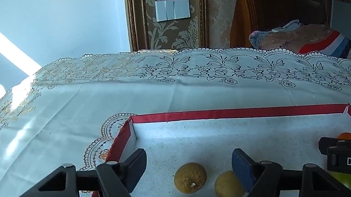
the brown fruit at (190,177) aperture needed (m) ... 0.032
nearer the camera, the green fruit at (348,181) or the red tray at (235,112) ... green fruit
